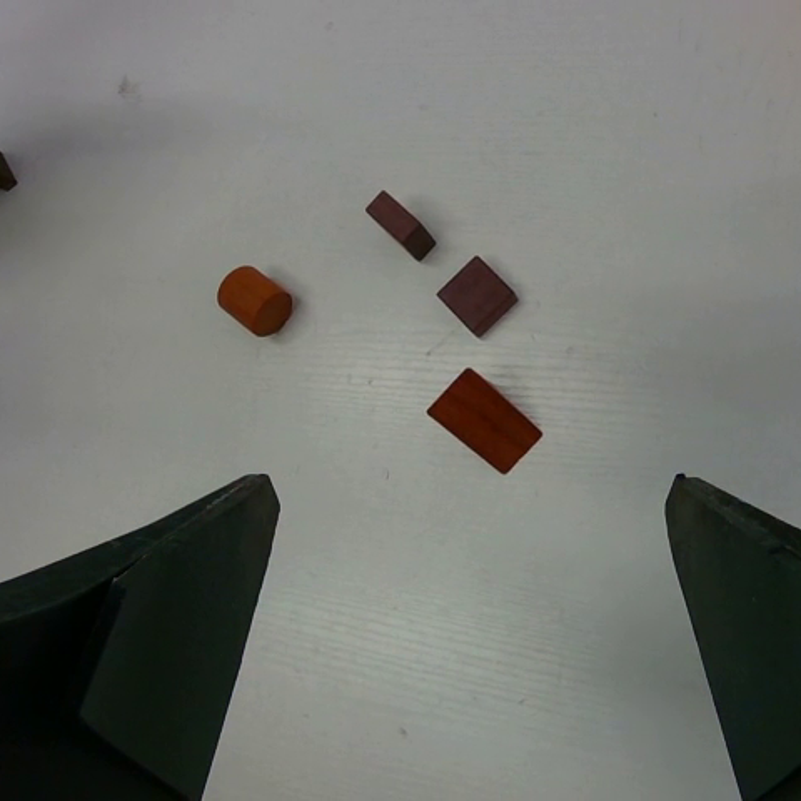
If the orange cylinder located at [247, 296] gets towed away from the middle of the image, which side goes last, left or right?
right

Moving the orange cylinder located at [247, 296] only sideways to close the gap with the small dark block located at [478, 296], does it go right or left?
right

